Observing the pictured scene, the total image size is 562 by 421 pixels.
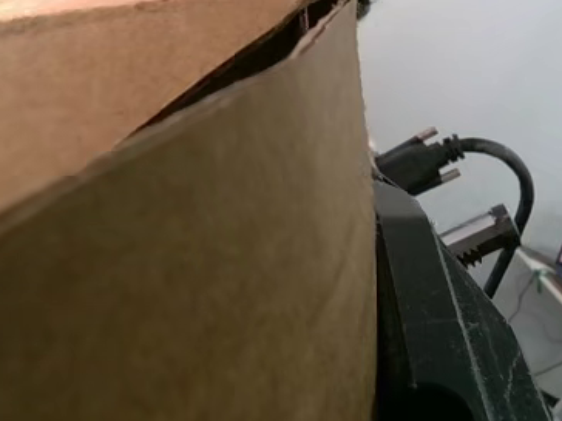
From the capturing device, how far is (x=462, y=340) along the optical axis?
0.214ft

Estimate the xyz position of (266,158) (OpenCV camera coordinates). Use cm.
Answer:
(-0.1, -0.5, 6.0)

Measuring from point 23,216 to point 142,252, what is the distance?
10 mm

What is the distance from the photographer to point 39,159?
0.060 meters

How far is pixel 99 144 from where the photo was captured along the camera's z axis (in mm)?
60

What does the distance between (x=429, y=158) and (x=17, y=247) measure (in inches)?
8.27

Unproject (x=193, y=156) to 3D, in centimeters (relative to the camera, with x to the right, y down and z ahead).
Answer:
(-0.8, -0.5, 5.5)

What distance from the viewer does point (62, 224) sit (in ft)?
0.162

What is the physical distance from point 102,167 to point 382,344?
0.036 meters

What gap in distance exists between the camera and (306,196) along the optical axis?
0.064 m

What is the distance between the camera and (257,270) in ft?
0.193

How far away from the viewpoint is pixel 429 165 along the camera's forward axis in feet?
0.791

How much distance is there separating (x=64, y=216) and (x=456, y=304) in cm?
4.3

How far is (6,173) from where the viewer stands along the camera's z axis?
0.195 feet

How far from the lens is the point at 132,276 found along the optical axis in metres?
0.052

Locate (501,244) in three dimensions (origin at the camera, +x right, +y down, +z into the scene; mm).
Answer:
(76, 11, 211)
